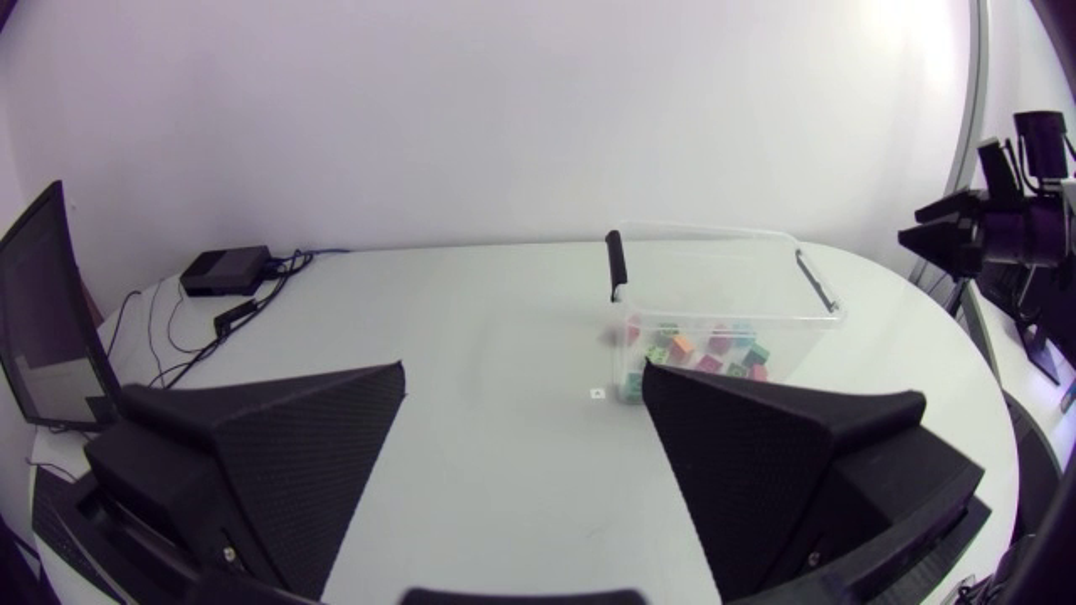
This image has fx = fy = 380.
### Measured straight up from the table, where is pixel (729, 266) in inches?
About 4.8 inches.

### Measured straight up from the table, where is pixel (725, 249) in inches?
About 5.8 inches.

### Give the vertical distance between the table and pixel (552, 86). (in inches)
About 12.4 inches.

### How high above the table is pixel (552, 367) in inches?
About 0.0 inches.

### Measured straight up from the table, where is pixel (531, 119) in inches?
About 10.0 inches.

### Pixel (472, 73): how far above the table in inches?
About 13.6 inches.

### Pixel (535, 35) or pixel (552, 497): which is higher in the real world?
Pixel (535, 35).

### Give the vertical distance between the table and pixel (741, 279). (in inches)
About 4.0 inches.

